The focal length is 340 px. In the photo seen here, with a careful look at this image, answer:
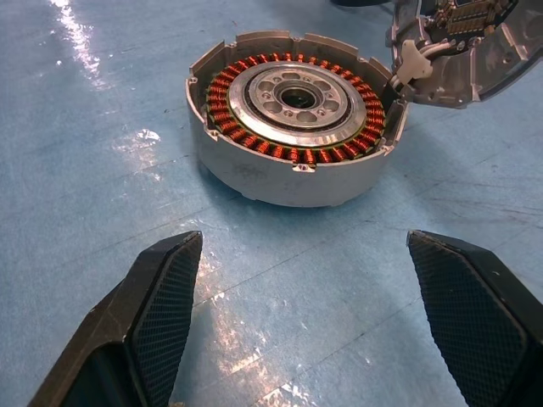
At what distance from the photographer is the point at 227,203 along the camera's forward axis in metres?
0.15

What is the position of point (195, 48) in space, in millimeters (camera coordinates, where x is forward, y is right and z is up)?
(218, -48, 103)

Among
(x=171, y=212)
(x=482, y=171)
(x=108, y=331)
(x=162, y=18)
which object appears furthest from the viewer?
(x=162, y=18)

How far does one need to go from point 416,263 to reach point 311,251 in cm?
4.7

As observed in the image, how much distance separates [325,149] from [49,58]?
18.4 cm

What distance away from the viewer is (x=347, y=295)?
12.8cm

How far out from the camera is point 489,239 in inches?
5.78

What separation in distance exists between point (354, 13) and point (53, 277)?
27.0 cm

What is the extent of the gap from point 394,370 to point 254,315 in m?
0.05

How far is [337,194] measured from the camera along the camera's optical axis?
13.4cm

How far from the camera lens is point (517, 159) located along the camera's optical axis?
17.7 cm

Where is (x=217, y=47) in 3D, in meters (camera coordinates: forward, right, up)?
(0.159, -0.024, 0.075)

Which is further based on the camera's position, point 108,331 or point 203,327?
point 203,327

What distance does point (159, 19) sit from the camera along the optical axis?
23.5 centimetres

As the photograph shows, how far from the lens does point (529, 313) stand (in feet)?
0.20

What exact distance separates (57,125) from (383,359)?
18.5 cm

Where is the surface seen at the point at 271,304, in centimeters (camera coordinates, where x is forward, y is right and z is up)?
(12.4, 0.1, -3.7)

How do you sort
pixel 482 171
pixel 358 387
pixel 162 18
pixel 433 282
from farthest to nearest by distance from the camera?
pixel 162 18 → pixel 482 171 → pixel 358 387 → pixel 433 282

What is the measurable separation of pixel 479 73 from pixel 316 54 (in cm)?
8.4

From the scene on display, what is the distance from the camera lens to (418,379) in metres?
0.11

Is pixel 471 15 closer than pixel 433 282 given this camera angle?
No

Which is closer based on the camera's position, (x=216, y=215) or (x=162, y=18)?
(x=216, y=215)

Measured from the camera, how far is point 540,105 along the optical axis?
207 millimetres
